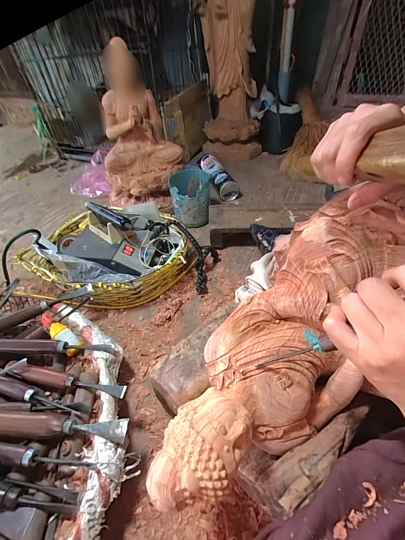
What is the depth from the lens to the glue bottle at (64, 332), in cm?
37.9
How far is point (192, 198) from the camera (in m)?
0.656
